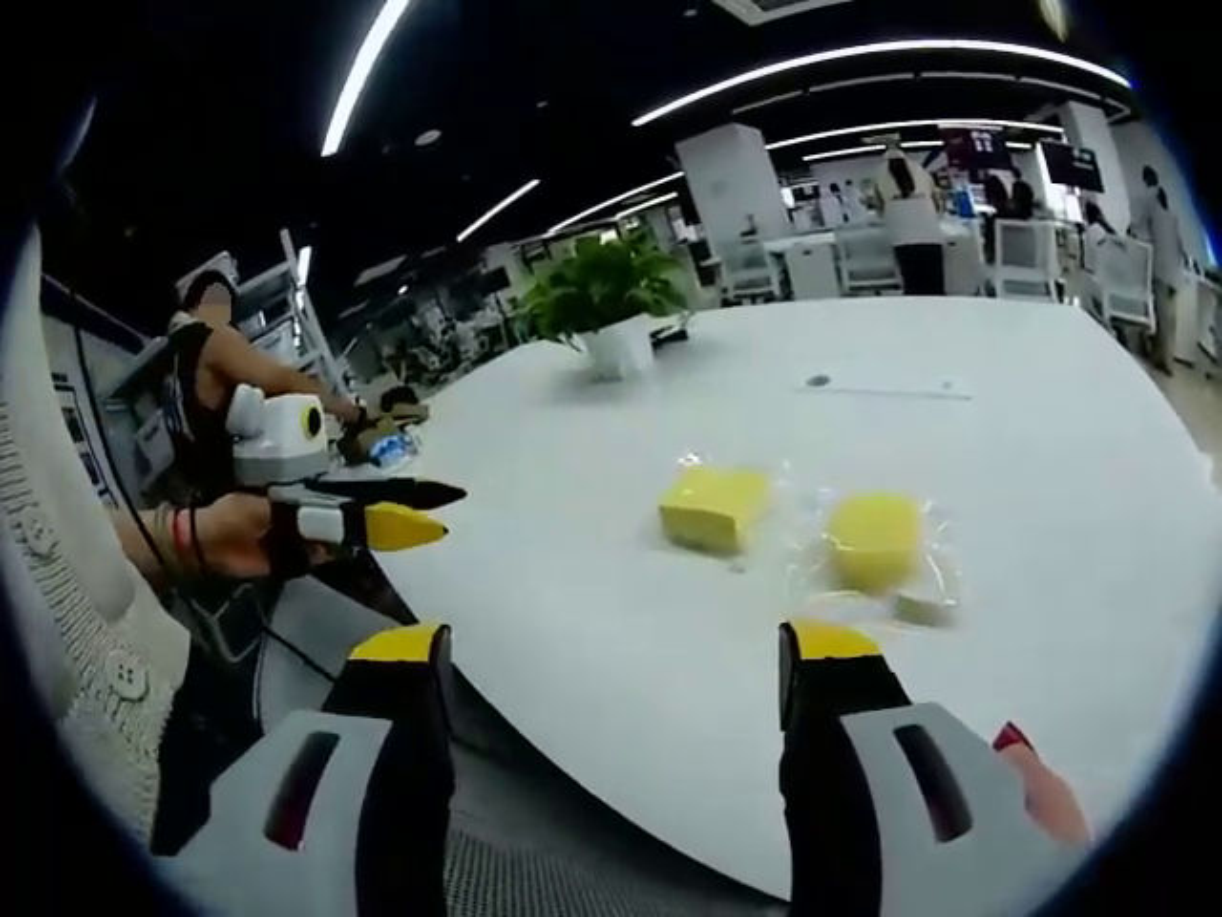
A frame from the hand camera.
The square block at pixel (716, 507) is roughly 0.10 m across.
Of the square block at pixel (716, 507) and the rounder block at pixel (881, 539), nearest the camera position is the rounder block.
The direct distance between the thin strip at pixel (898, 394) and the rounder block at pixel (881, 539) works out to 0.33 m.
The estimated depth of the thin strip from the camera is 0.46 m.
